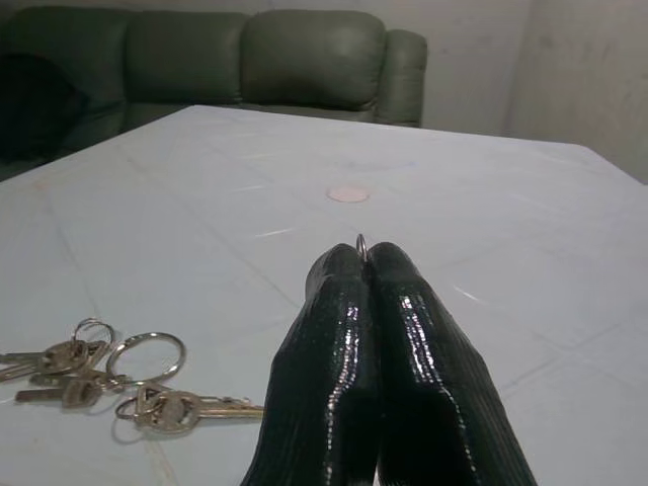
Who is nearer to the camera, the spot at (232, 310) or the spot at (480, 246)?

spot at (232, 310)

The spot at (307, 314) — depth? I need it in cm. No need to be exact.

7

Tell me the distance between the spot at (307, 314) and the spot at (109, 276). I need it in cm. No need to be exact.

27

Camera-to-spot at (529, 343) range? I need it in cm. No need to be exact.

24

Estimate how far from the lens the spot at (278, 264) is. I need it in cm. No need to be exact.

31

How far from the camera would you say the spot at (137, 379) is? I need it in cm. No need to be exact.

21

